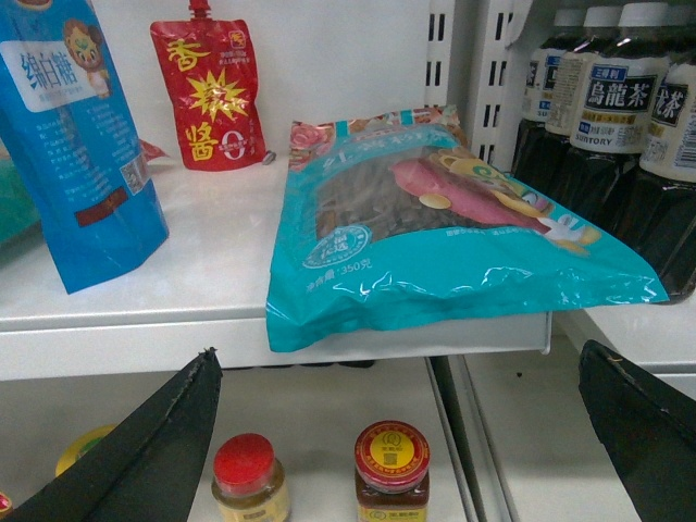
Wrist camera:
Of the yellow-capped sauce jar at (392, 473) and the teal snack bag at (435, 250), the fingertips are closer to the teal snack bag.
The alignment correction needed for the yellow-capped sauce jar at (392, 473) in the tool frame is 2.3 centimeters right and 28.0 centimeters down.
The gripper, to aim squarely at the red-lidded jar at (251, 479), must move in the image down.
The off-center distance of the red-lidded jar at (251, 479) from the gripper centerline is 10.0 centimeters left.
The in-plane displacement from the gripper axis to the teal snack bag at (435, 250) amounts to 3.4 centimeters right and 3.8 centimeters down.
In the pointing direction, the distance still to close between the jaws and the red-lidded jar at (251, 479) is 15.9 centimeters.
